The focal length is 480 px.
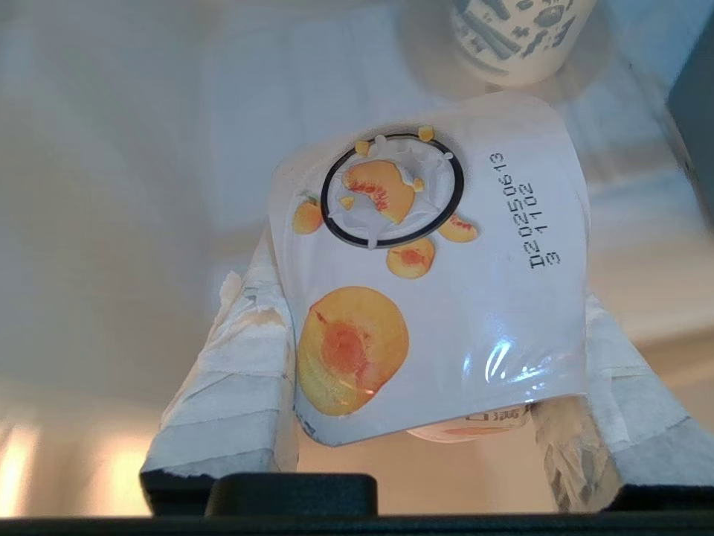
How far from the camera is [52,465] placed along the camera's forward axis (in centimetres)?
22.5

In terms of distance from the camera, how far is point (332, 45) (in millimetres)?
240

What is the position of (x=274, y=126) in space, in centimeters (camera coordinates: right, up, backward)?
(-3.9, 6.7, -22.9)

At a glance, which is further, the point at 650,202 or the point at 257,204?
the point at 257,204

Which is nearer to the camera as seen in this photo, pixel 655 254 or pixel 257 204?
pixel 655 254

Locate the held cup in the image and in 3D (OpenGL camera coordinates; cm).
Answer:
[523, 37], at (6.3, 8.7, -18.0)

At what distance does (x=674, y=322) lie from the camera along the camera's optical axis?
0.179m

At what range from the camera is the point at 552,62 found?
20.1cm

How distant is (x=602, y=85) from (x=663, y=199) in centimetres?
5.8

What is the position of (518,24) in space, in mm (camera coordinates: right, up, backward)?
(59, 88, -174)

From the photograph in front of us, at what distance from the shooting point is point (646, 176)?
195 mm

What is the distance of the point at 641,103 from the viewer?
0.204 metres

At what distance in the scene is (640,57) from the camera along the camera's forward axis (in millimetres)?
211

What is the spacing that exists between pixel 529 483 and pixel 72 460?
213mm

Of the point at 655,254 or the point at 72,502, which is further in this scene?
the point at 72,502

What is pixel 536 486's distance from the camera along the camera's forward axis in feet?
0.675

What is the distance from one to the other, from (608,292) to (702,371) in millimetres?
76

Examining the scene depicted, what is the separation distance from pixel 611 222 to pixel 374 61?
132 millimetres
